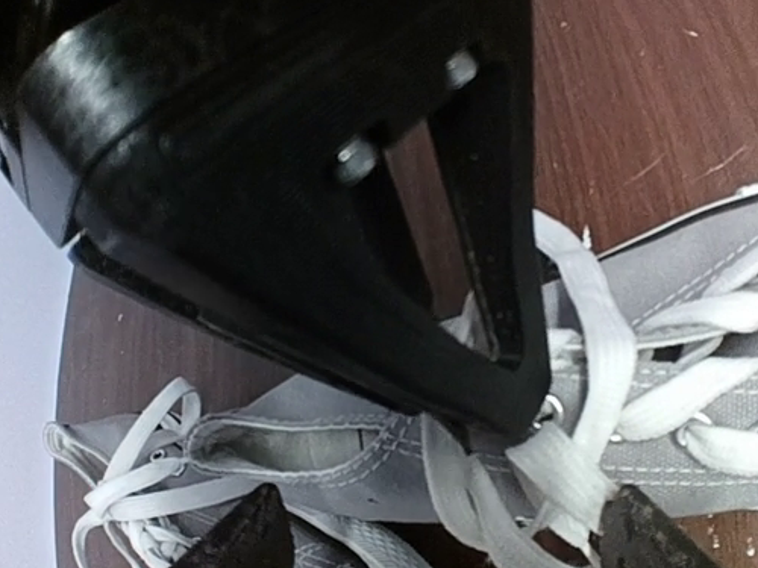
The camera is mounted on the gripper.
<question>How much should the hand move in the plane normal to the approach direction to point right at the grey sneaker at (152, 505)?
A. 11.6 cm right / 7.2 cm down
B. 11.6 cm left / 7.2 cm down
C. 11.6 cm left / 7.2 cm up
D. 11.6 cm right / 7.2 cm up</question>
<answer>B</answer>
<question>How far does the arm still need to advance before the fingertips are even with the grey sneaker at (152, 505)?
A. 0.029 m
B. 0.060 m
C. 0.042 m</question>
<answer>C</answer>
